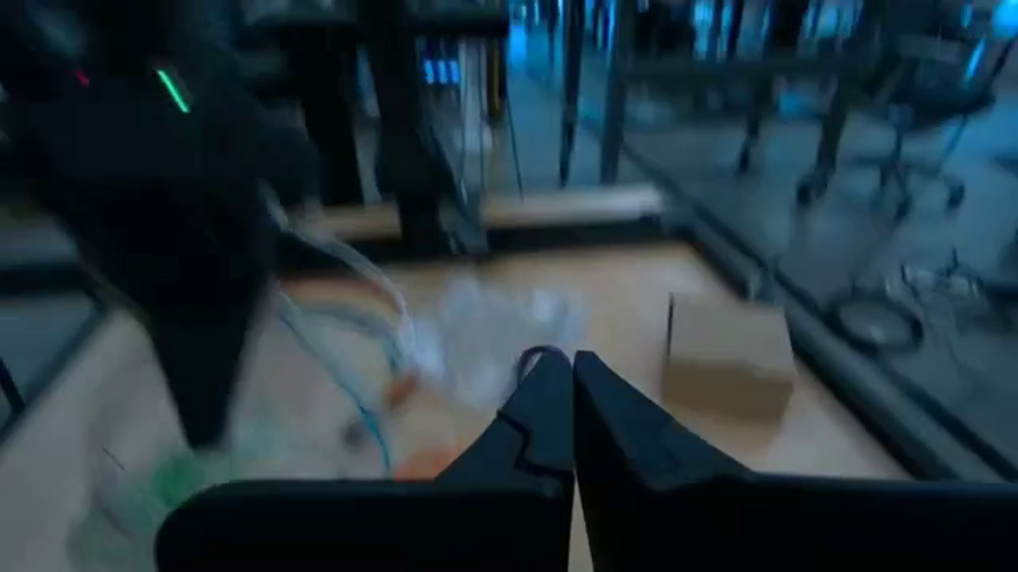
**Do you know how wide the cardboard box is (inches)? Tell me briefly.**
4.1 in

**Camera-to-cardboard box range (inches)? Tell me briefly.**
17.2 in from the camera.

